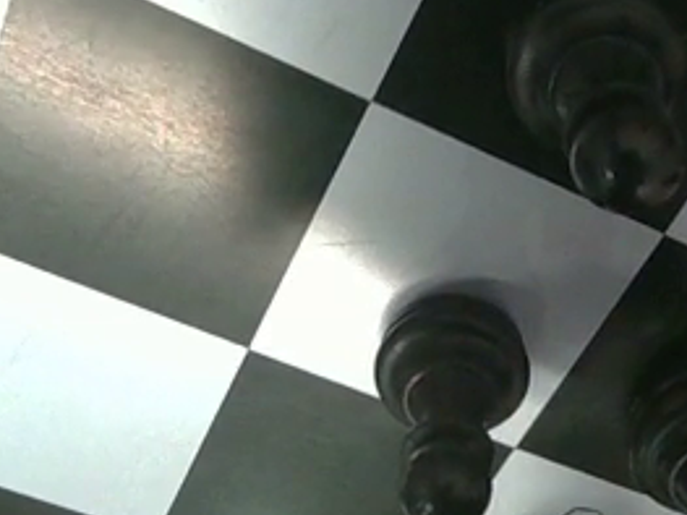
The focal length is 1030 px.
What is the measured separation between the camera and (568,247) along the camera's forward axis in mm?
100

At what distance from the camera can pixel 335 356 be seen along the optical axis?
0.364 feet

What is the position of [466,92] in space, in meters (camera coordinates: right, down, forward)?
(0.011, -0.015, 0.093)

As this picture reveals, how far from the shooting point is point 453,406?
0.101 meters

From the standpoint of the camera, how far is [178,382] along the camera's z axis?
11.5 cm

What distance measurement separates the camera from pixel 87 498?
12.6 cm

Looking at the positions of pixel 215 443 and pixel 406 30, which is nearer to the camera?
pixel 406 30

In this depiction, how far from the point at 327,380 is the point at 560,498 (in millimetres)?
32

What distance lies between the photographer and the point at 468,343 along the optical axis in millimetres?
102

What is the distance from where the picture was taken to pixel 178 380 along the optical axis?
11.5cm

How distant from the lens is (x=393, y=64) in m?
0.092

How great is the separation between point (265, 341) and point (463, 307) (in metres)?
0.022

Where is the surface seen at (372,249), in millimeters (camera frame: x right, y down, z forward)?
(3, -1, 103)

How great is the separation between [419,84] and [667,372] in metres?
0.041

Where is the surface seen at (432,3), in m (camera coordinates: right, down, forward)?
(0.008, -0.022, 0.089)

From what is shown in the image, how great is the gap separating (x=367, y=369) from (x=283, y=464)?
17 millimetres

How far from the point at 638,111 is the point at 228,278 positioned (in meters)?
0.050

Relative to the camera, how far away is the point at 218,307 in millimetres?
109
